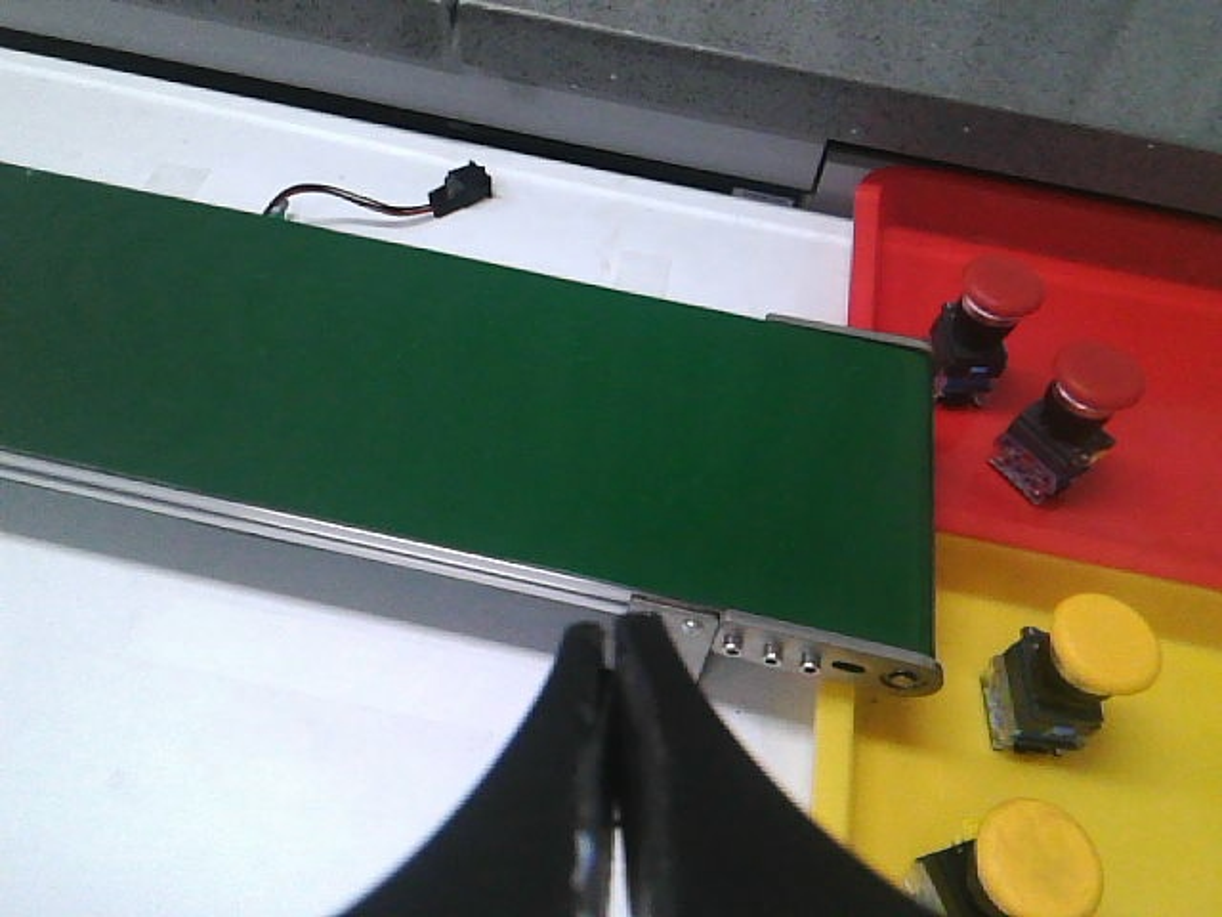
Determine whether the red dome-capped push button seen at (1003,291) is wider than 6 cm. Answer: No
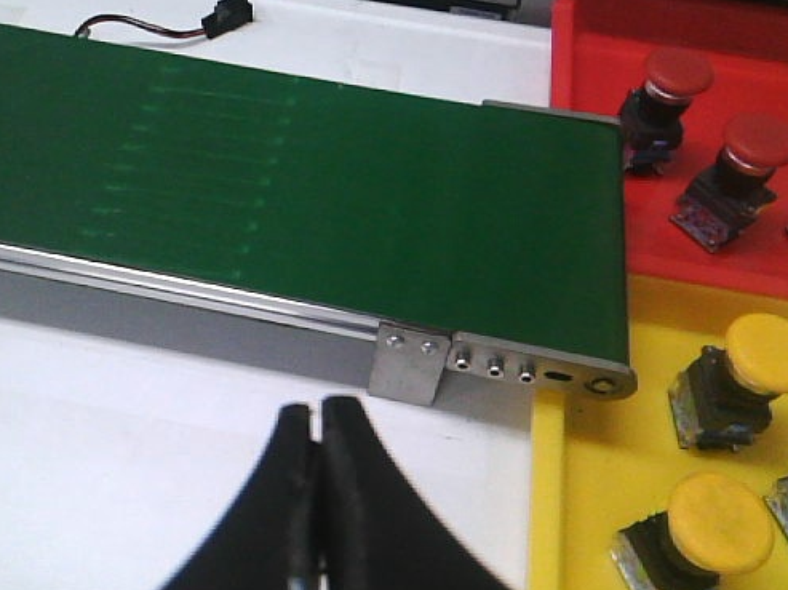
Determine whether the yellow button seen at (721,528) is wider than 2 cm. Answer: Yes
